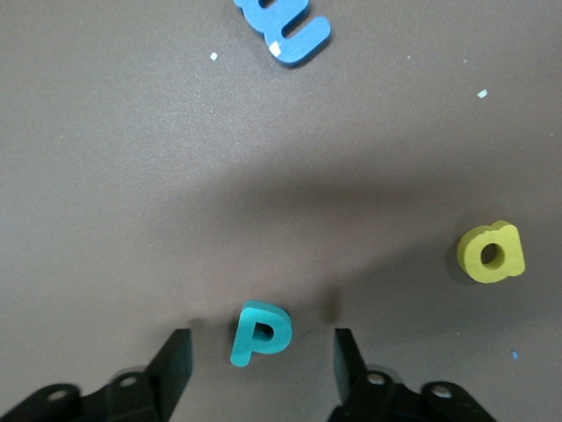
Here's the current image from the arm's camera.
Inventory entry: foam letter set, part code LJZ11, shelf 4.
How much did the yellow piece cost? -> Can't tell from the photo.
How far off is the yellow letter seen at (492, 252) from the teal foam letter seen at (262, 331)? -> Straight line: 110mm.
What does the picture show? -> Black gripper fingers are over a plain grey surface with a few colourful letter shapes and tiny scattered specks on it.
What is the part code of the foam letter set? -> The part code is LJZ11.
